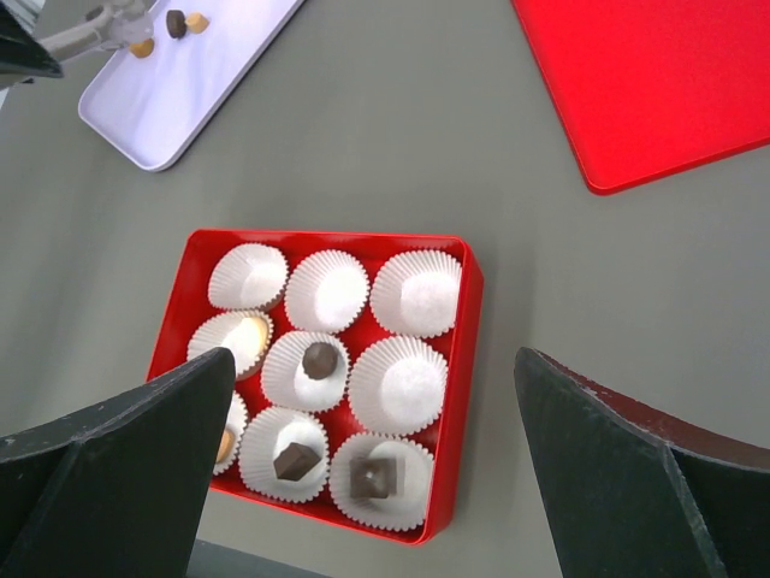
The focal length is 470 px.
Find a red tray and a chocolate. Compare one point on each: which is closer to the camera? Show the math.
Red tray: at (188, 310), depth: about 41.0 cm
Chocolate: at (297, 458), depth: about 34.9 cm
Compare the depths: 34.9 < 41.0
Closer: chocolate
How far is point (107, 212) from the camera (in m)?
0.548
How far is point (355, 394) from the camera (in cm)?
35.1
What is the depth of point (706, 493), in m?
0.062
